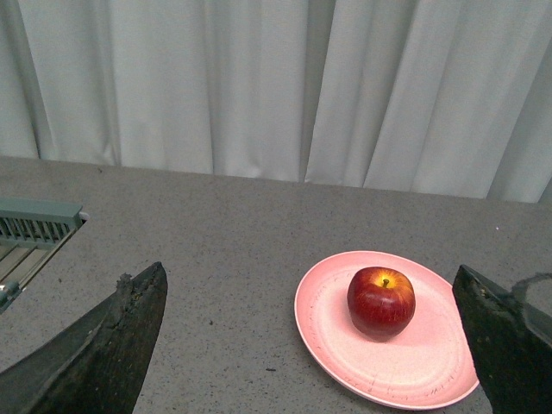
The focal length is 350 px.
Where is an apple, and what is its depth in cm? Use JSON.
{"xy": [380, 293], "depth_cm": 38.3}
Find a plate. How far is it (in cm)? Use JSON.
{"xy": [423, 370], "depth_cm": 38.0}
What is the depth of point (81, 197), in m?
0.655
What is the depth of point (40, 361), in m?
0.062
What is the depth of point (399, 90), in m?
0.611
